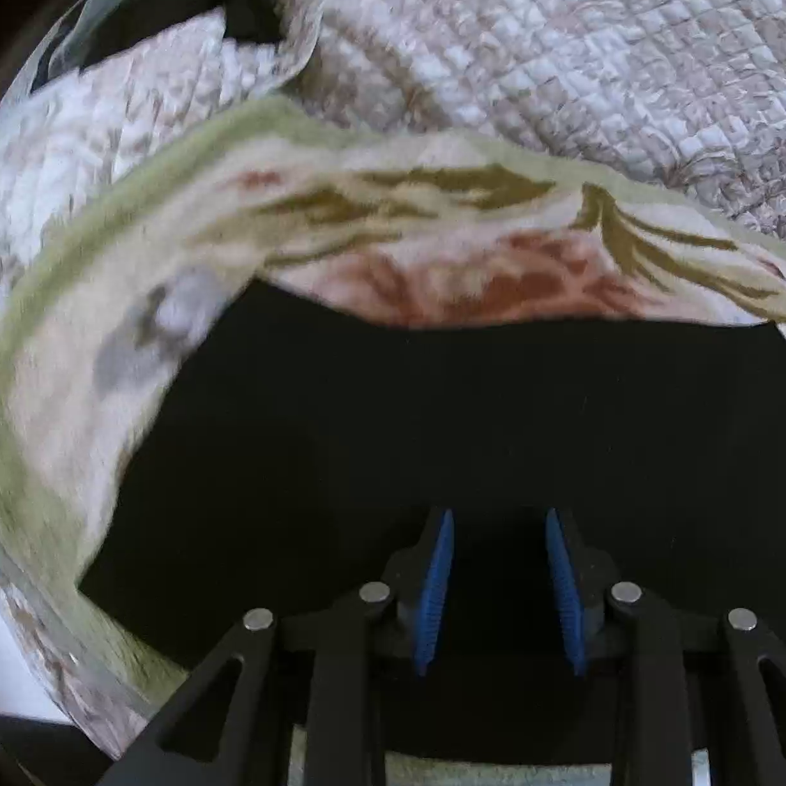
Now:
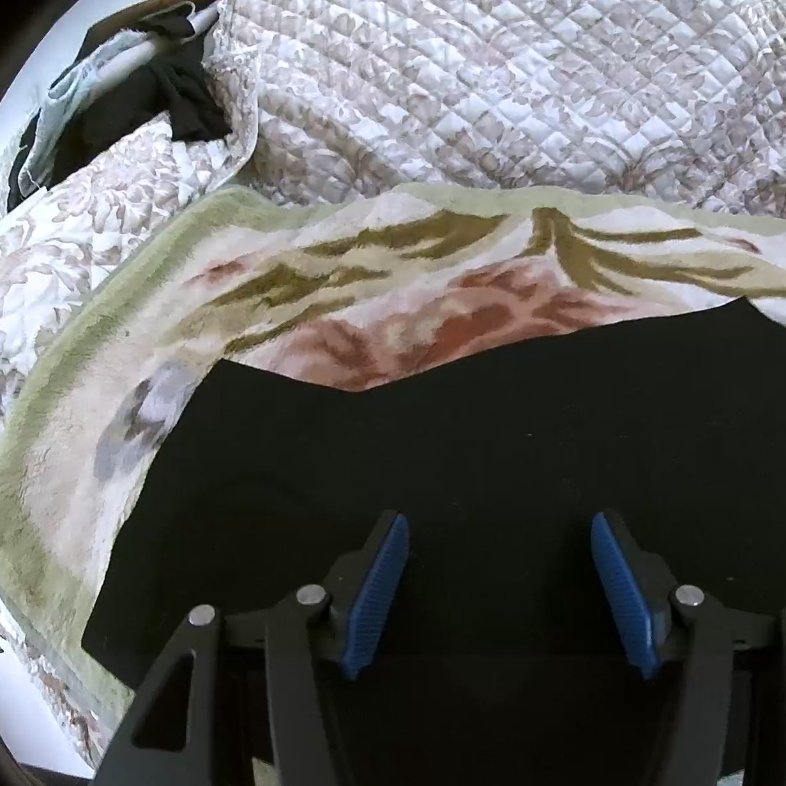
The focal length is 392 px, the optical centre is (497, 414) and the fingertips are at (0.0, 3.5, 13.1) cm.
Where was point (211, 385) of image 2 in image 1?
[246, 302]
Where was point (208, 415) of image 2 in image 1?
[240, 336]
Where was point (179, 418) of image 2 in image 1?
[207, 334]
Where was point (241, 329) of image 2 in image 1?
[279, 245]
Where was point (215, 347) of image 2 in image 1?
[248, 260]
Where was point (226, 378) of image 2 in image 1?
[264, 299]
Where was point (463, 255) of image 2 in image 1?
[511, 214]
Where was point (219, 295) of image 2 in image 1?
[255, 204]
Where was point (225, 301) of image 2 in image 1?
[261, 211]
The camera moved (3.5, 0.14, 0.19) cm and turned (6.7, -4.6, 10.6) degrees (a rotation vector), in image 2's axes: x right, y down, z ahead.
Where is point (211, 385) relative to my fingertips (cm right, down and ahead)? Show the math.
Same point in image 1: (246, 302)
Lens distortion: too large to triangulate
Depth by eye ≈ 15.7 cm
Right of the camera ≈ -14.2 cm
Down from the camera ≈ -1.4 cm
From the fingertips = (right, down, depth) - fingertips = (-14.2, -1.4, 15.7) - (0.0, 3.5, 13.1) = (-14.2, -4.9, 2.6) cm
Would closing now pinch that exact spot? no
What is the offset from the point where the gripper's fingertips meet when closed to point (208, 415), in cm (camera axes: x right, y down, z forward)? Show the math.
Same point in image 1: (240, 336)
Lens distortion: too large to triangulate
Depth by eye ≈ 14.7 cm
Right of the camera ≈ -13.5 cm
Down from the camera ≈ 0.1 cm
From the fingertips = (right, down, depth) - fingertips = (-13.5, 0.1, 14.7) - (0.0, 3.5, 13.1) = (-13.5, -3.4, 1.6) cm
Would closing now pinch that exact spot? no
